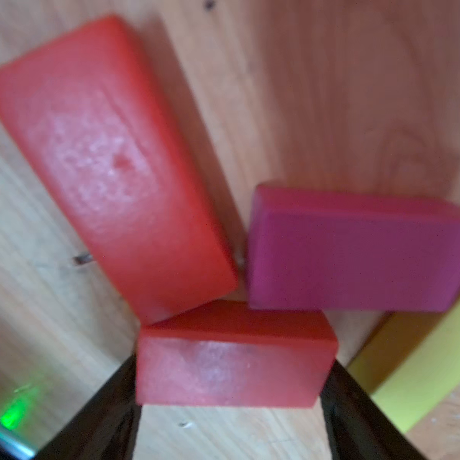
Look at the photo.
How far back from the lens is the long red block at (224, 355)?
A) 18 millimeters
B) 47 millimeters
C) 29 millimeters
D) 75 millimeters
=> D) 75 millimeters
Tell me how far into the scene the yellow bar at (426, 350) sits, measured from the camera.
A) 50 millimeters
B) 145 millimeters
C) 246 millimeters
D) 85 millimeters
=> D) 85 millimeters
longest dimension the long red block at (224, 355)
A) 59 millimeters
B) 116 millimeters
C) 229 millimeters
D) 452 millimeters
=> A) 59 millimeters
